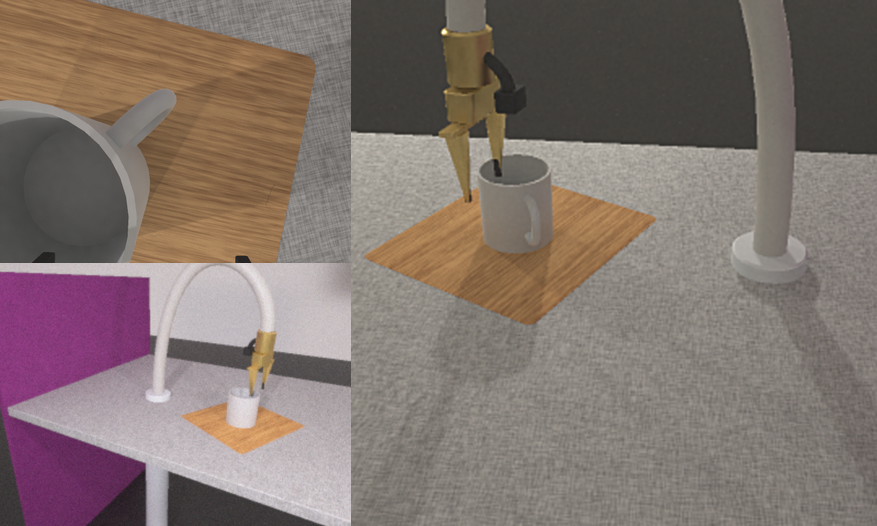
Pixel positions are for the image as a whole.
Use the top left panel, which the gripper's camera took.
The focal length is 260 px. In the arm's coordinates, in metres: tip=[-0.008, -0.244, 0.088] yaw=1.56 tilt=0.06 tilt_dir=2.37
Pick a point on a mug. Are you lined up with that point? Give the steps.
Mug: pixel (74, 180)
Where the gripper would land: (154, 207)
Error right in the image ≈ -0.055 m
Error up in the image ≈ 0.019 m
Image right, in the arm's axes = (cos(yaw), sin(yaw)) = (cos(1.56), sin(1.56)) = (0.011, 1.000)
Image up, in the arm's axes = (-sin(yaw), cos(yaw)) = (-1.000, 0.011)
Move = error right · image right + error up · image up = -0.055 · (0.011, 1.000) + 0.019 · (-1.000, 0.011) = (-0.020, -0.055) m
New position = tip + move = (-0.008, -0.244) + (-0.020, -0.055) = (-0.028, -0.299) m
Distance to move = √((-0.020)² + (-0.055)²) = 0.059 m
Lined up (within 0.02 m)? 0.059 ≥ 0.02, so no
